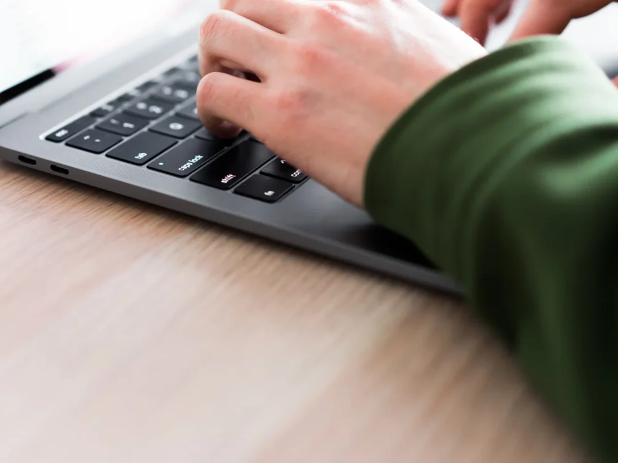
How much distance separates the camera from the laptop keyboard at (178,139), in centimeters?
46.8 centimeters.

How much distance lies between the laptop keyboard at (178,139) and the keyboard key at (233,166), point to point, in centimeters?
3.2 centimeters.

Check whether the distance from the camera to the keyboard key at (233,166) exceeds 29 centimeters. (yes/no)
Yes.

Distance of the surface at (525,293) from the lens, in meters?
0.351 meters.

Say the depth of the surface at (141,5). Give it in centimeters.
57.9 centimeters.

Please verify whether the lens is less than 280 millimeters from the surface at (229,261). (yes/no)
No.

